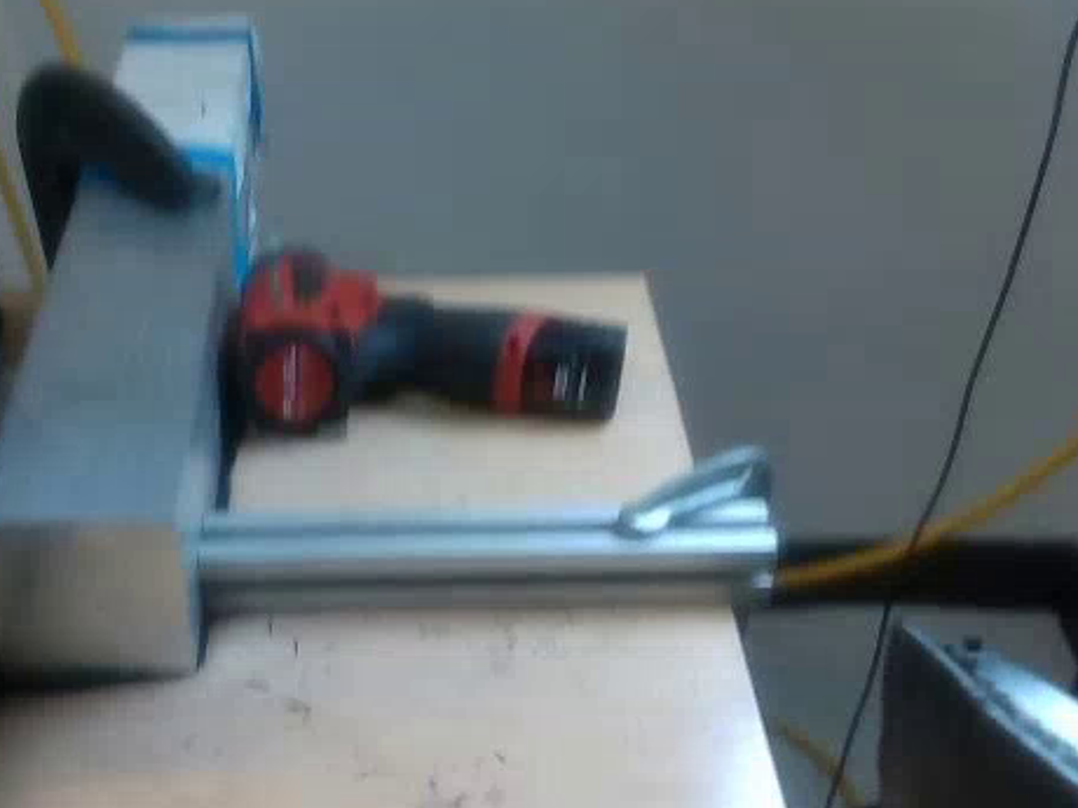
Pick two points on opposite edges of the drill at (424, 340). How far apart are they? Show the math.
True size ≈ 19.0 cm
Edges: (230, 340), (624, 340)
Apparent size = 624 - 230 = 394 px
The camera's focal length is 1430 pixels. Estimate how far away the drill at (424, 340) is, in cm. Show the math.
Distance from the camera = focal length * true size / apparent size = 1430 * 19.0 / 394 = 69.0 cm
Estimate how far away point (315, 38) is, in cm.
112.7
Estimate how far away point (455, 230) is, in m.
1.22
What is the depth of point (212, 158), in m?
0.77
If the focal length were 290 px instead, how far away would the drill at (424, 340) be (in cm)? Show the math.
Distance from the camera = focal length * true size / apparent size = 290 * 19.0 / 394 = 14.0 cm
